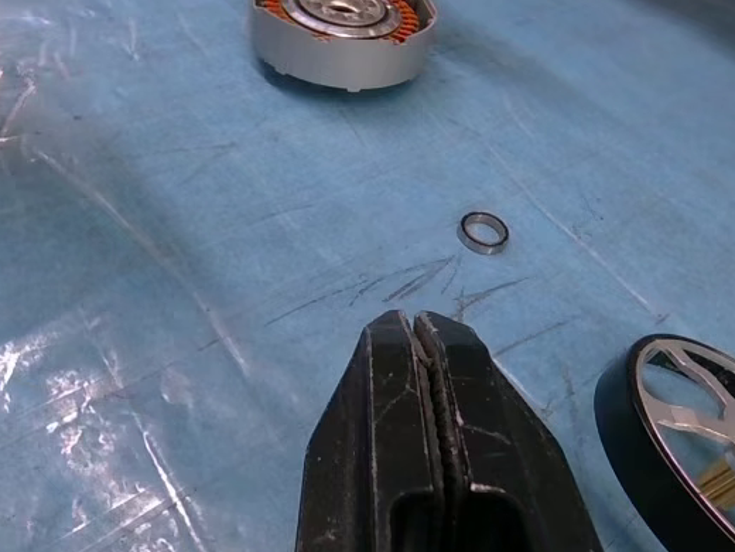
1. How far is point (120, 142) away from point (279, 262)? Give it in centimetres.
The distance of point (120, 142) from point (279, 262) is about 9.0 centimetres.
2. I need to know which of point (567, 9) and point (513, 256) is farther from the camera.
Between point (567, 9) and point (513, 256), the greater distance from the camera belongs to point (567, 9).
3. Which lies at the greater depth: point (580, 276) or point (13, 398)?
Of the two, point (580, 276) and point (13, 398), the farther is point (580, 276).
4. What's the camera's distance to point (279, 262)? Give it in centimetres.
The depth of point (279, 262) is 19.6 centimetres.
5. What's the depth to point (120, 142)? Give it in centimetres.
From the viewpoint of this photo, point (120, 142) is 22.4 centimetres away.
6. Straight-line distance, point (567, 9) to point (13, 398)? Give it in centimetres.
Taking depth into account, point (567, 9) and point (13, 398) are 40.8 centimetres apart.
